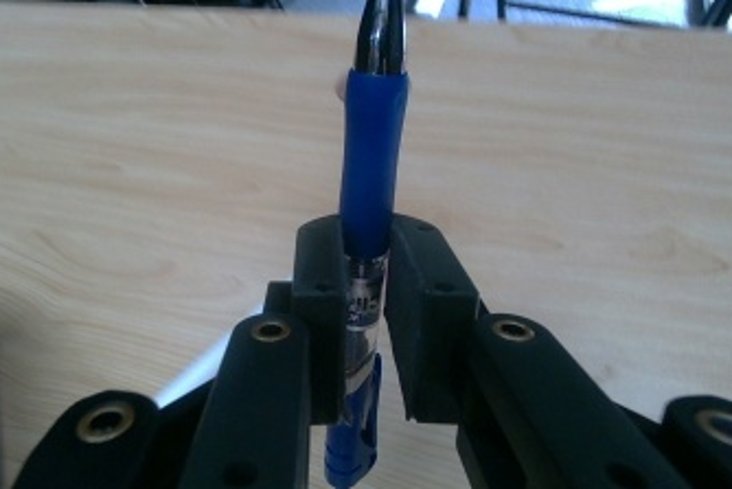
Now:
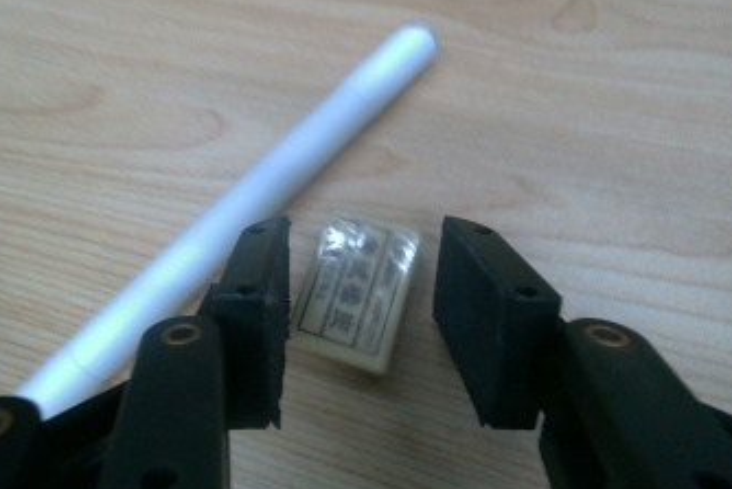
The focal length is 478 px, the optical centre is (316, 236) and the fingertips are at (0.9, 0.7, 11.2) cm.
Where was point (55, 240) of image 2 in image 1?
[142, 349]
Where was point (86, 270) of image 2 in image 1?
[159, 366]
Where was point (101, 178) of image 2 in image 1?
[169, 314]
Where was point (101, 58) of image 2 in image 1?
[174, 245]
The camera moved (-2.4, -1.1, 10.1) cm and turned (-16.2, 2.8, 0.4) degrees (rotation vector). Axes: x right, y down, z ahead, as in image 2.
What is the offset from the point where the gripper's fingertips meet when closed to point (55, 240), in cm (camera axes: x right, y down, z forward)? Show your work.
In image 1: (142, 349)
Lens distortion: small
Without the rotation = (142, 349) rotated by (16.2, -2.8, -0.4) degrees = (120, 214)
Shift in x = 120 - 55 = 65 px
Pixels from centre = 120 - 316 = -196 px
Depth = (focal length * move right - pixels from centre * move ahead) / shift = (478 * (-2.4) - (-196) * 10.1) / 65 = (-1147.2 - (-1979.6)) / 65 = 832.4 / 65 = 12.8 cm
Right of the camera = (x - centre x) * depth / focal length = (55 - 316) * 12.8 / 478 = -7.0 cm
Down from the camera = (y - centre y) * depth / focal length = (240 - 236) * 12.8 / 478 = 0.1 cm
Offset = (right, down, depth) - fingertips = (-7.0, 0.1, 12.8) - (0.9, 0.7, 11.2) = (-7.9, -0.6, 1.6) cm
Between the fingers? no
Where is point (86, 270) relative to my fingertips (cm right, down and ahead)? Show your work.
In image 1: (159, 366)
Lens distortion: small
Without the rotation = (159, 366) rotated by (16.2, -2.8, -0.4) degrees = (139, 230)
Shift in x = 139 - 86 = 53 px
Pixels from centre = 139 - 316 = -177 px
Depth = (focal length * move right - pixels from centre * move ahead) / shift = (478 * (-2.4) - (-177) * 10.1) / 53 = (-1147.2 - (-1787.7)) / 53 = 640.5 / 53 = 12.1 cm
Right of the camera = (x - centre x) * depth / focal length = (86 - 316) * 12.1 / 478 = -5.8 cm
Down from the camera = (y - centre y) * depth / focal length = (270 - 236) * 12.1 / 478 = 0.9 cm
Offset = (right, down, depth) - fingertips = (-5.8, 0.9, 12.1) - (0.9, 0.7, 11.2) = (-6.7, 0.2, 0.9) cm
Between the fingers? no
